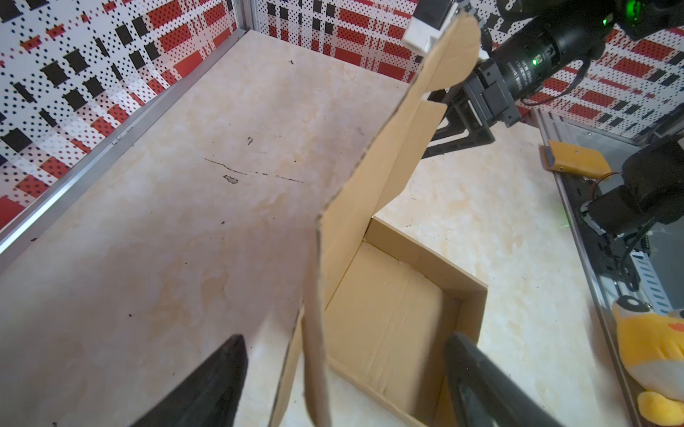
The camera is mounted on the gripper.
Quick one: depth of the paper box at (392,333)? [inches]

I'd say 11in.

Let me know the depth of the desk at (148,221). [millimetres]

Depth: 291mm.

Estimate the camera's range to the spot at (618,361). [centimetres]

Close to 31cm.

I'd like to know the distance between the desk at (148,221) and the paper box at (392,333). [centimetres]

32cm

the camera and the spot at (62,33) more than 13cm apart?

Yes

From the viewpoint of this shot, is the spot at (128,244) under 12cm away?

No

